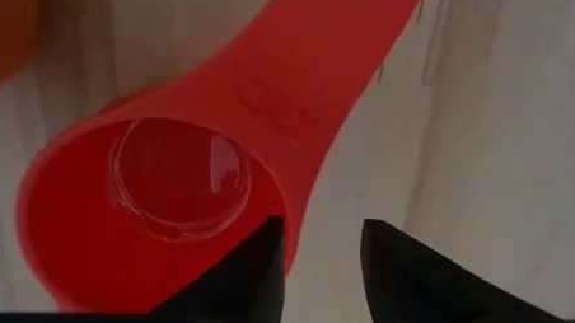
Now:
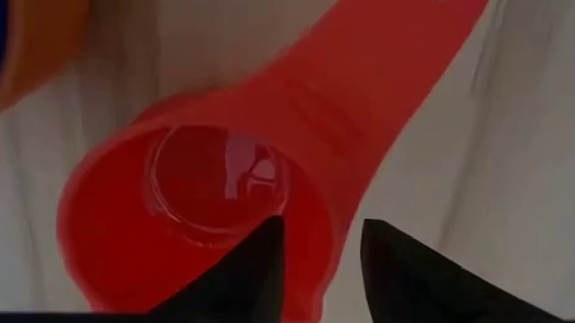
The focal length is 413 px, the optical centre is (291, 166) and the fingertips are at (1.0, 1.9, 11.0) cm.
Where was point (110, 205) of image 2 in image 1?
[72, 203]
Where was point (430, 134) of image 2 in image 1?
[386, 124]
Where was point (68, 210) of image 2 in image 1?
[27, 208]
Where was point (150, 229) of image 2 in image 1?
[115, 224]
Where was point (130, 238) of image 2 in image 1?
[94, 234]
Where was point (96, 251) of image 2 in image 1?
[58, 247]
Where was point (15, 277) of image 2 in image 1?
out of view
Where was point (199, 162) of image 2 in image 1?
[161, 158]
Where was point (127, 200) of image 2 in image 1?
[91, 198]
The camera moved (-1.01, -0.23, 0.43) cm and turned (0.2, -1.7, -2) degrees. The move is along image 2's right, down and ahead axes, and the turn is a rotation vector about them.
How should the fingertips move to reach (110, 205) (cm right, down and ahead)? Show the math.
Same point in image 1: (72, 203)
Lens distortion: small
Corrected for the turn = (72, 203) rotated by (-0.2, 1.7, 2) degrees = (86, 197)
Shift in x = 86 - 110 = -24 px
Pixels from centre = 86 - 291 = -205 px
Depth = (focal length * move right - pixels from centre * move ahead) / shift = (413 * (-1.01) - (-205) * 0.43) / (-24) = (-417.13 - (-88.15)) / (-24) = -328.98 / (-24) = 13.7 cm
Right of the camera = (x - centre x) * depth / focal length = (110 - 291) * 13.7 / 413 = -6.0 cm
Down from the camera = (y - centre y) * depth / focal length = (205 - 166) * 13.7 / 413 = 1.3 cm
From the fingertips = (right, down, depth) - fingertips = (-6.0, 1.3, 13.7) - (1.0, 1.9, 11.0) = (-7.0, -0.6, 2.7) cm
Is that point where the fingertips would close? no
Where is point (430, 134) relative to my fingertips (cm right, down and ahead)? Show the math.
Same point in image 1: (386, 124)
Lens distortion: small
Corrected for the turn = (386, 124) rotated by (-0.2, 1.7, 2) degrees = (400, 129)
Shift in x = 400 - 430 = -30 px
Pixels from centre = 400 - 291 = 109 px
Depth = (focal length * move right - pixels from centre * move ahead) / shift = (413 * (-1.01) - 109 * 0.43) / (-30) = (-417.13 - 46.87) / (-30) = -464 / (-30) = 15.5 cm
Right of the camera = (x - centre x) * depth / focal length = (430 - 291) * 15.5 / 413 = 5.2 cm
Down from the camera = (y - centre y) * depth / focal length = (134 - 166) * 15.5 / 413 = -1.2 cm
From the fingertips = (right, down, depth) - fingertips = (5.2, -1.2, 15.5) - (1.0, 1.9, 11.0) = (4.2, -3.1, 4.5) cm
Is that point where the fingertips would close? no
